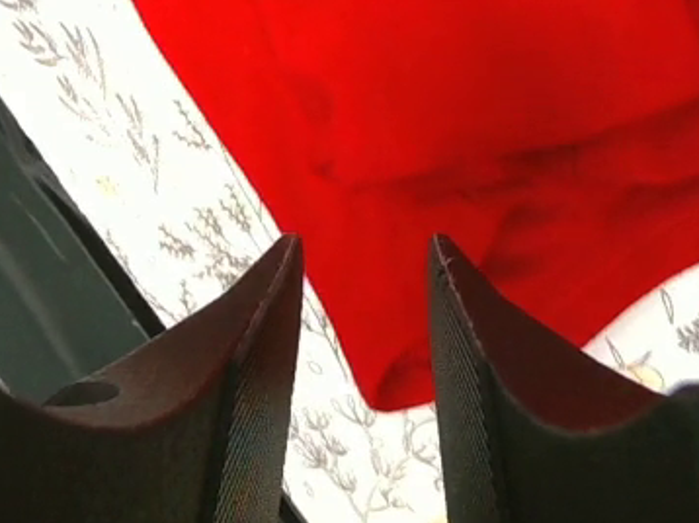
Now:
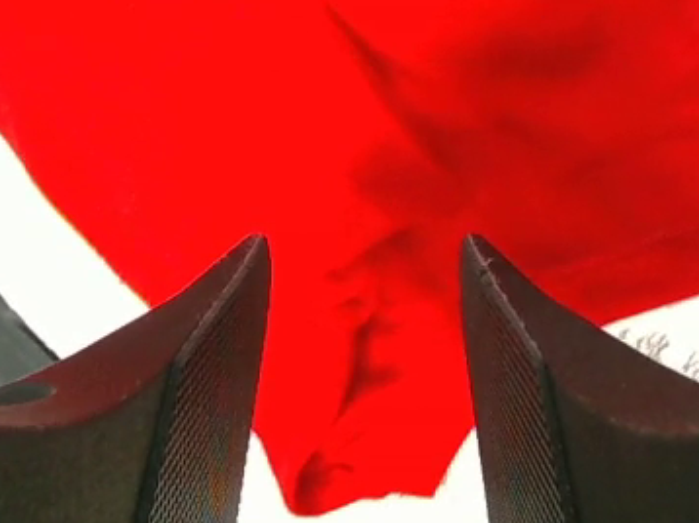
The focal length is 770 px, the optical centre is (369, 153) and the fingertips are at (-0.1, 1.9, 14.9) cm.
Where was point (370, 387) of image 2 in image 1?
[498, 279]
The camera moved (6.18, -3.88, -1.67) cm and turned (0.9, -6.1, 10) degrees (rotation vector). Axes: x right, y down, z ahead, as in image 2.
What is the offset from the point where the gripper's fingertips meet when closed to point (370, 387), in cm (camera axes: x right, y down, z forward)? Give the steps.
Match in image 1: (498, 279)
Lens distortion: small
Corrected for the turn = (498, 279) rotated by (-0.9, 6.1, -10) degrees = (606, 262)
Disparity in x = 606 − 370 = 236 px
Pixels from centre = 606 − 369 = 237 px
Depth = (focal length × move right − pixels from centre × move ahead) ÷ disparity = (770 × 6.18 − 237 × (-1.67)) ÷ 236 = (4758.6 − (-395.79)) ÷ 236 = 5154.39 ÷ 236 = 21.8 cm
Right of the camera = (x − centre x) × depth ÷ focal length = (370 − 369) × 21.8 ÷ 770 = 0.0 cm
Down from the camera = (y − centre y) × depth ÷ focal length = (387 − 153) × 21.8 ÷ 770 = 6.6 cm
From the fingertips = (right, down, depth) − fingertips = (0.0, 6.6, 21.8) − (-0.1, 1.9, 14.9) = (0.1, 4.7, 6.9) cm
If I closed now, would that point be between the fingertips? no
